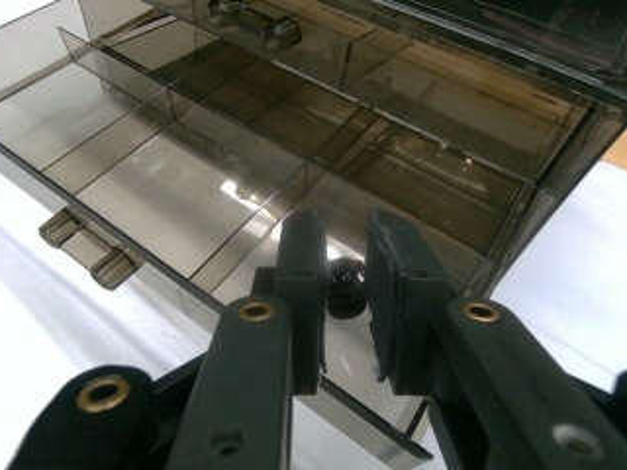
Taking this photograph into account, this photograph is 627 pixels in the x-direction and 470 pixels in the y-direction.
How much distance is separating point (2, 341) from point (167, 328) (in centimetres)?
5.9

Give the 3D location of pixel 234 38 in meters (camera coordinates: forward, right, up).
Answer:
(0.154, -0.029, 0.072)

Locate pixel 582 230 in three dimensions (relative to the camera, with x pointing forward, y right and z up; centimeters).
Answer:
(22.8, 14.4, 0.3)

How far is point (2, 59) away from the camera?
0.599 feet

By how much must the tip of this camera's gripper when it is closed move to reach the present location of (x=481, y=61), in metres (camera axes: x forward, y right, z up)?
(0.009, 0.040, 0.056)

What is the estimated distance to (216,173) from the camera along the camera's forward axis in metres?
0.22

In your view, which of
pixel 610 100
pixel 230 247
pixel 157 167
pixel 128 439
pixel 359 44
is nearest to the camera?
pixel 128 439

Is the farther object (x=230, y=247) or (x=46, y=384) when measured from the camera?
(x=230, y=247)

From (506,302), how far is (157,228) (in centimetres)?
16.2

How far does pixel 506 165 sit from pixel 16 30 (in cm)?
20.7

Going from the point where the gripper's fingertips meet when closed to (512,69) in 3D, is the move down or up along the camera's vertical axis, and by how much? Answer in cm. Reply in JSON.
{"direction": "up", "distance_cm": 5.2}

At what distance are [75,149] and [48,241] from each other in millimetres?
107

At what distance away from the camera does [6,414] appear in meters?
0.14

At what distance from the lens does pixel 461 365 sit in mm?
64

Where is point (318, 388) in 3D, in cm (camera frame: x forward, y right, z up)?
(8.4, 0.1, -3.0)

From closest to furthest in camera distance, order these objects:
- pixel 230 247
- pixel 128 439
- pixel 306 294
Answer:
1. pixel 128 439
2. pixel 306 294
3. pixel 230 247

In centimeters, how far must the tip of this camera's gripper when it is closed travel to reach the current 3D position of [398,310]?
3.6

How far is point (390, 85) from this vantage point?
140 mm

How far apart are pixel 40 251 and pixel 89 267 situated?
70mm

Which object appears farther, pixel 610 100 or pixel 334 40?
pixel 334 40

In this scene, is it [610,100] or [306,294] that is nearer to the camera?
[306,294]

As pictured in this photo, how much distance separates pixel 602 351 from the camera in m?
0.18

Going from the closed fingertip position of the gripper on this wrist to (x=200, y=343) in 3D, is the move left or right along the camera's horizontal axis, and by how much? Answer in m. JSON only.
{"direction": "left", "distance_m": 0.051}

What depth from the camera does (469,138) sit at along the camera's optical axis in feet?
0.45

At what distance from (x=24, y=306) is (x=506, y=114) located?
18.6 centimetres

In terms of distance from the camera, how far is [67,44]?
0.671 ft

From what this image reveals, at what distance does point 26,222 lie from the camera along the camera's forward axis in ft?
0.62
